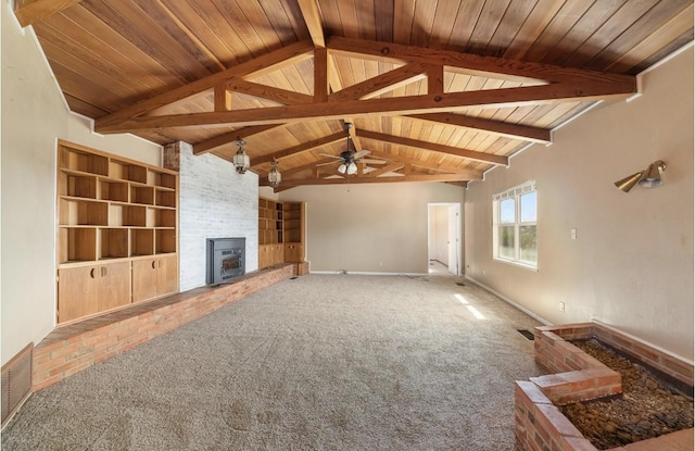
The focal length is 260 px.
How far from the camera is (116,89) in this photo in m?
2.87

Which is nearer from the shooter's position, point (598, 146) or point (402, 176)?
point (598, 146)

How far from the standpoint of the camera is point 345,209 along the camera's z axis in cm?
816

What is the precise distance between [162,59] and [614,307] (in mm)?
5063

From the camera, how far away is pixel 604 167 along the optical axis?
2.65 meters

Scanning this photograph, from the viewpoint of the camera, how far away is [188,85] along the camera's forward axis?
2988mm

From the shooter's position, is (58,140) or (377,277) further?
(377,277)

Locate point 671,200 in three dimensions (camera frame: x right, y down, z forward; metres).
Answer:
(2.50, -0.19, 2.01)

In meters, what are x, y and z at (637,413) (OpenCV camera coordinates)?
(1.94, 1.26, 1.74)

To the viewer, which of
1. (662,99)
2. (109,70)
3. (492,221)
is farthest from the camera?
(492,221)

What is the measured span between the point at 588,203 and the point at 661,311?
1.22m

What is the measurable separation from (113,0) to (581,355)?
4558mm

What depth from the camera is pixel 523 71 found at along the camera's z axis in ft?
7.72

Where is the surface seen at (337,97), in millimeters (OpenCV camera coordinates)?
(-105, -1309, 2658)

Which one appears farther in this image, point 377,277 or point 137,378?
point 377,277

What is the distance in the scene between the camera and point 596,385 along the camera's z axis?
1.86m

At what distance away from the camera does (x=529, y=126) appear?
352 centimetres

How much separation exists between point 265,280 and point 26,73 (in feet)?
15.6

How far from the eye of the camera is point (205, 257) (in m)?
4.89

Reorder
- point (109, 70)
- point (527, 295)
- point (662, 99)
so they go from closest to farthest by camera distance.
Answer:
point (662, 99)
point (109, 70)
point (527, 295)

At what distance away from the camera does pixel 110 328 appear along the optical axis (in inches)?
109

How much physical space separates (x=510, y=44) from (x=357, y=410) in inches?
126

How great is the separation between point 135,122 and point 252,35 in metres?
1.86
